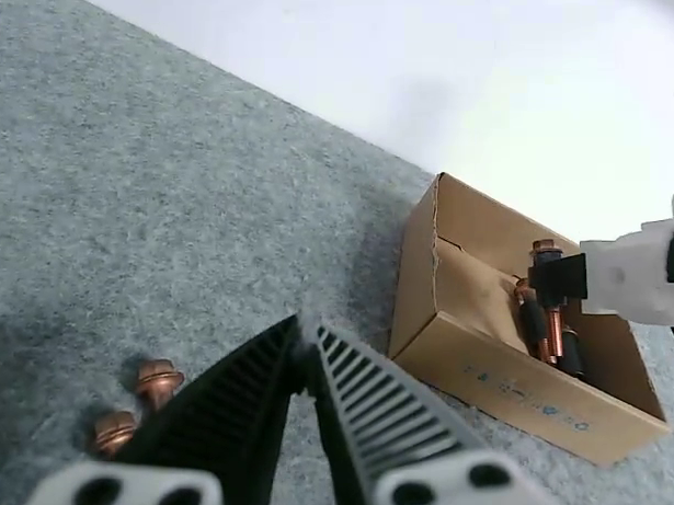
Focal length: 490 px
I need the actual distance from the spot at (x=340, y=73) to the spot at (x=345, y=103), not the on-screen one. In centimeters, please. Roughly is fine. Leave out the unit. -> 3
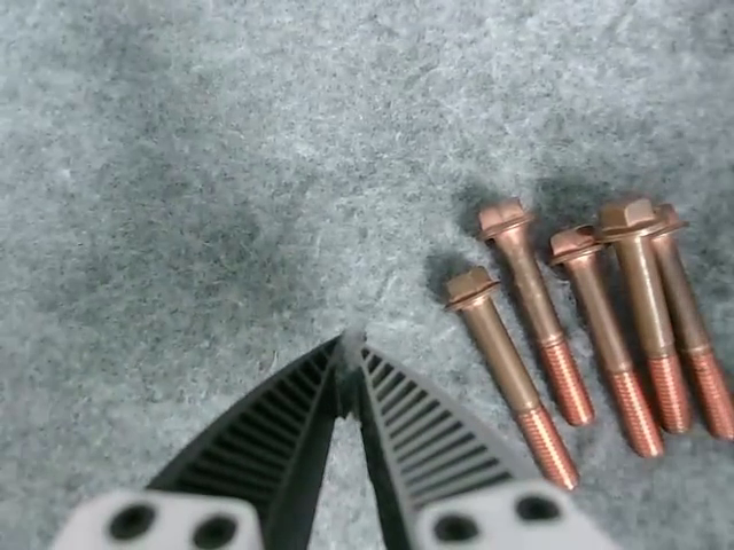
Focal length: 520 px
I need the actual distance from the spot at (x=608, y=29) to the spot at (x=41, y=266), not the on-screen one. In centimeters, please. Roughly is fine. Leave out the unit. -> 22
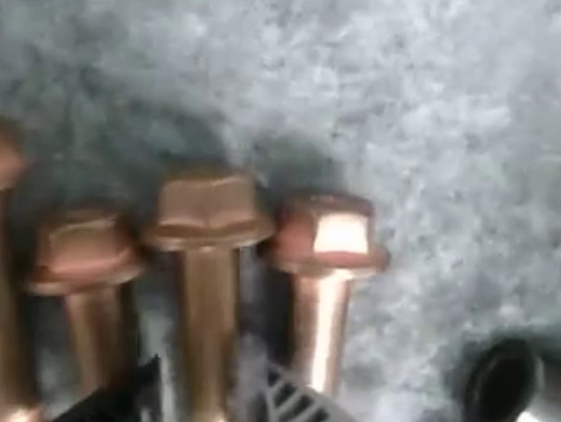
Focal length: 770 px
I need the actual distance from the spot at (x=237, y=421) to the spot at (x=165, y=9), not the on-screen one. In centimeters, please. Roughly is fine. Leave out the unit. -> 6
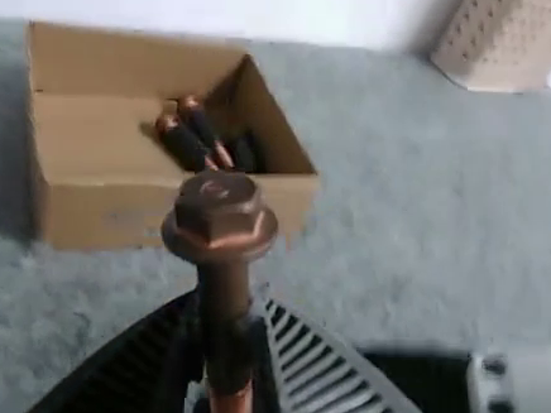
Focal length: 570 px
I need the actual distance from the spot at (x=76, y=97) to the spot at (x=148, y=402), not the on-screen one. In centimeters, please. Roughly is fine. Leave out the unit. -> 33
